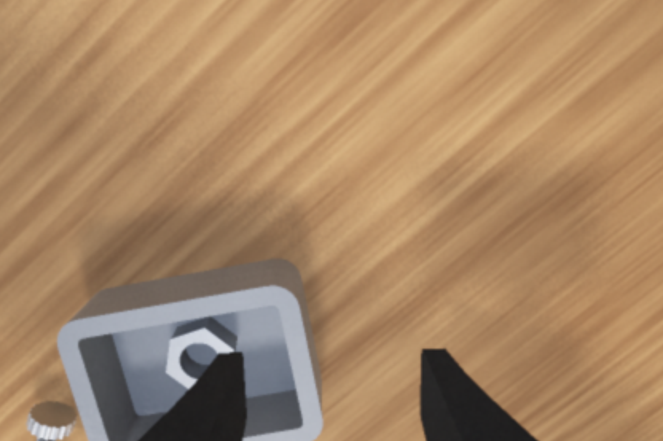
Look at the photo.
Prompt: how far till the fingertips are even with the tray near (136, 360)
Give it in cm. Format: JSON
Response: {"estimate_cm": 11.5}

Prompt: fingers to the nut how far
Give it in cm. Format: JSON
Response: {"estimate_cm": 11.9}

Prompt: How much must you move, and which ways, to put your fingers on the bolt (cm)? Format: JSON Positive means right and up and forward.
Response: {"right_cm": -11.7, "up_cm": -7.2, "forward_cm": 9.9}

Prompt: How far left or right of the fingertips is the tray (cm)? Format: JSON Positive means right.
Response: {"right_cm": -8.3}

